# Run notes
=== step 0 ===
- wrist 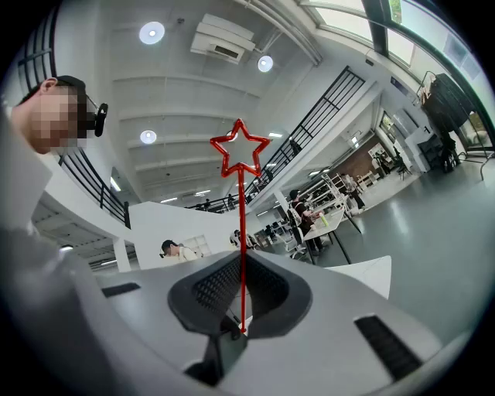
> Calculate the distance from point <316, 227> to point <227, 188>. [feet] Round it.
25 feet
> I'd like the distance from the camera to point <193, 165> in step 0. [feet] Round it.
20 feet
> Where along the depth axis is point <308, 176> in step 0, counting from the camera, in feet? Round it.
19 feet
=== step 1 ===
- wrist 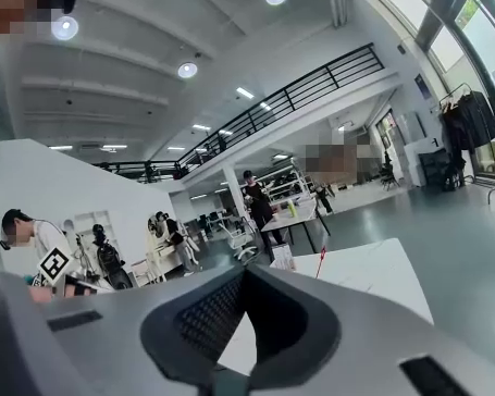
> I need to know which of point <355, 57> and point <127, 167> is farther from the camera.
point <127, 167>
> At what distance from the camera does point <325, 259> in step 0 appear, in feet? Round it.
7 feet
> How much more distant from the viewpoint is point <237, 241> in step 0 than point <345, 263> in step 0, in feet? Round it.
9 feet
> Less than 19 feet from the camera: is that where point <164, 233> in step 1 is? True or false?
true
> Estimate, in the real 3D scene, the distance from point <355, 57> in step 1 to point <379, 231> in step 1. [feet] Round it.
14 feet
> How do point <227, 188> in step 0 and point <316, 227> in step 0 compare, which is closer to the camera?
point <316, 227> in step 0
